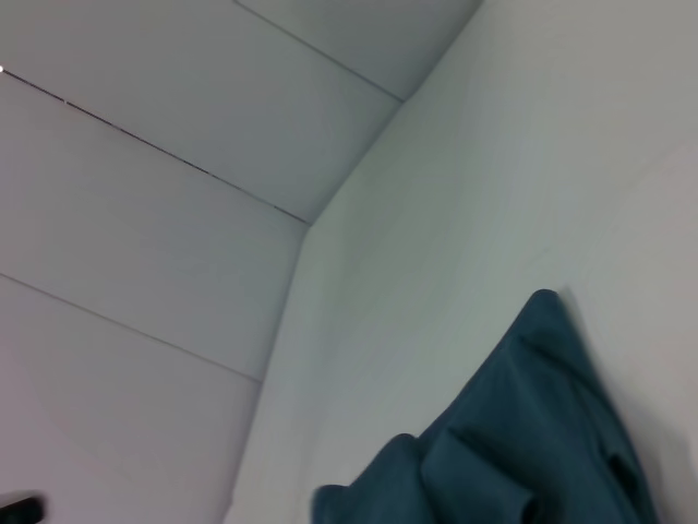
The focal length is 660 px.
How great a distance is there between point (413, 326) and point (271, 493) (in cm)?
34.1

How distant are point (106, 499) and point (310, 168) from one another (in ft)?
2.274

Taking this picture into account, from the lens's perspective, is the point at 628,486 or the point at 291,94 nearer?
the point at 628,486

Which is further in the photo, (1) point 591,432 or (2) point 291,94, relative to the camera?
(2) point 291,94

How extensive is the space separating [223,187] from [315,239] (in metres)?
0.225

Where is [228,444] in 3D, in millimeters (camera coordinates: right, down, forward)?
(-212, 300, 1108)

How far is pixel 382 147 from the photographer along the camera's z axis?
1.172 meters

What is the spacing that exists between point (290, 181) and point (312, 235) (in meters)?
0.122

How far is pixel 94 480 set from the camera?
38.43 inches

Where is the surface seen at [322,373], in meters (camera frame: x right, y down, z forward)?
(-0.045, 0.148, 0.896)

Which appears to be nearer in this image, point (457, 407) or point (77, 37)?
point (457, 407)

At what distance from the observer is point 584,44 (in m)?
0.620

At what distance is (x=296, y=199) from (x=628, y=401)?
1082mm

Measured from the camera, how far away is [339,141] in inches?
49.41

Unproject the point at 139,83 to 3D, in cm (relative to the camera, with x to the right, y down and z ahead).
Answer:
(-39.3, -33.0, 121.0)

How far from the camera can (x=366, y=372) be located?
2.435 ft

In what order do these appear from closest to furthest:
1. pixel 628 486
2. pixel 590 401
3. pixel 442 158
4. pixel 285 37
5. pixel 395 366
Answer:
pixel 628 486 < pixel 590 401 < pixel 395 366 < pixel 442 158 < pixel 285 37

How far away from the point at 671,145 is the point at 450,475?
25.6 cm

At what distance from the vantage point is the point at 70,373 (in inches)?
41.12

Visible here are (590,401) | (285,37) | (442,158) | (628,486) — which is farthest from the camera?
(285,37)

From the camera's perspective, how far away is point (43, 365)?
1031 millimetres

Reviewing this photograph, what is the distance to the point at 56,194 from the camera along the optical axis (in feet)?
3.878

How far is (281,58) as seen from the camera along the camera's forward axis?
1132 mm
